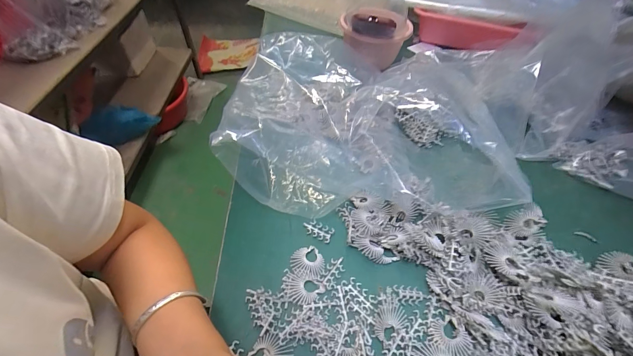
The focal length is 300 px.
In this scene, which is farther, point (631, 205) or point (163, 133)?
point (163, 133)

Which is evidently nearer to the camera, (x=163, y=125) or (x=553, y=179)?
(x=553, y=179)

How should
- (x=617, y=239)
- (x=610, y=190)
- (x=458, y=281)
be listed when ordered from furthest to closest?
1. (x=610, y=190)
2. (x=617, y=239)
3. (x=458, y=281)

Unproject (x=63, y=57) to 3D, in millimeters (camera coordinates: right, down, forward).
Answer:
(-712, -341, 836)

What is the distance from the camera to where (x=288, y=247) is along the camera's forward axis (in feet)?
1.211

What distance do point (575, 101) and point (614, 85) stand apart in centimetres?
12.3

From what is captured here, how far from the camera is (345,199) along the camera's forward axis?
41.3 cm

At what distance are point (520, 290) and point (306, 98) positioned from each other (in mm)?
397

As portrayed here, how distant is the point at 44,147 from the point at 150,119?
1039 millimetres

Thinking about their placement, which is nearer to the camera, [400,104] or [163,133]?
[400,104]

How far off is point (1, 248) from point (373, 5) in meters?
0.637

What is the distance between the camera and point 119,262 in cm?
27.6

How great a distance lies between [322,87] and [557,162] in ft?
1.342

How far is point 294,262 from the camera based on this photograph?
1.140ft

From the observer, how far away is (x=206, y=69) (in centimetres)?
174.1

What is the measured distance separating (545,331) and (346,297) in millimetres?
197

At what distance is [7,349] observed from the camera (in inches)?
6.25

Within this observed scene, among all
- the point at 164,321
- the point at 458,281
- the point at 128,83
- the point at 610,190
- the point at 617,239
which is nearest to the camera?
the point at 164,321

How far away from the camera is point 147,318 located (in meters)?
0.248

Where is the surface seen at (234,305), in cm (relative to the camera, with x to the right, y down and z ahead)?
(-9.0, 13.9, 32.3)

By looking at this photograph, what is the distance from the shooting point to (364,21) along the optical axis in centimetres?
52.3

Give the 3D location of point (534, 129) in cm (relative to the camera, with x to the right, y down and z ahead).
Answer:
(37.2, -8.3, 50.5)

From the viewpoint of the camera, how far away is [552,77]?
479 millimetres
